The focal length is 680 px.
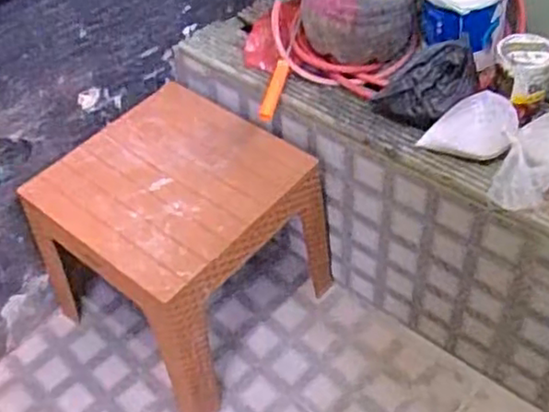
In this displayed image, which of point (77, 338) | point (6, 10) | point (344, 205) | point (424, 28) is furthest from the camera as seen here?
point (77, 338)

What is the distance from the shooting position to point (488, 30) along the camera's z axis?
1.307 m

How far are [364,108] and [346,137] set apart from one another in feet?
0.221

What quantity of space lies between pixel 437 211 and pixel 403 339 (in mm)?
413

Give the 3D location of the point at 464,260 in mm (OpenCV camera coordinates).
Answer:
(374, 106, 1329)

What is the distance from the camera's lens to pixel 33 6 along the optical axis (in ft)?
3.975

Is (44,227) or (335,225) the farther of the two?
(335,225)

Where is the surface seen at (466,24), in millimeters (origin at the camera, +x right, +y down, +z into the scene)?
(372, -352, 1290)

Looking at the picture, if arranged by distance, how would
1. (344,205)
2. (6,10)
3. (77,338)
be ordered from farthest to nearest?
(77,338), (344,205), (6,10)

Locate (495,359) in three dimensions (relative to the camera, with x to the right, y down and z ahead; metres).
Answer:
(0.470, 0.327, 1.449)

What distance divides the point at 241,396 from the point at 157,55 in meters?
0.785

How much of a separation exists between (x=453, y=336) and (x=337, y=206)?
0.386 meters

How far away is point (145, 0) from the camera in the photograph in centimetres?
139.9

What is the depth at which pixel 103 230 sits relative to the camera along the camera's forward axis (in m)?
1.312

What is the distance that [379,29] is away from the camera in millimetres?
1316

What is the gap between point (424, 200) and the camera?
1.296m

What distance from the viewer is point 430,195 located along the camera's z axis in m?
1.277

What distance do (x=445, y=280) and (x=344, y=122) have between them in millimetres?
394

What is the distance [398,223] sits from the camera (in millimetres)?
1392

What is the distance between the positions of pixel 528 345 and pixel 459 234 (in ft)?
0.889

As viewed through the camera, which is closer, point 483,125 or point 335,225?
point 483,125

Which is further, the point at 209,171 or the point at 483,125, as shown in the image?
the point at 209,171

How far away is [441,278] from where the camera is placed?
1.412 metres
